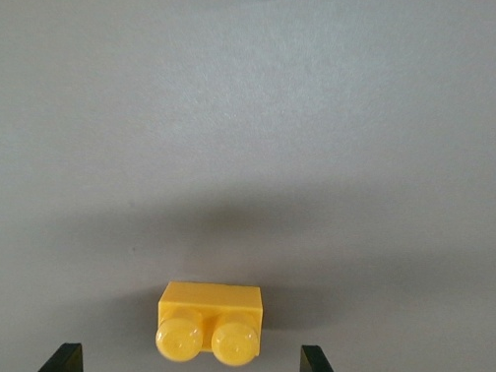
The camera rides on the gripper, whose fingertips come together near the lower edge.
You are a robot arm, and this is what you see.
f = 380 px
The approach depth from the fingertips to the block at (211,320) is about 3 in.
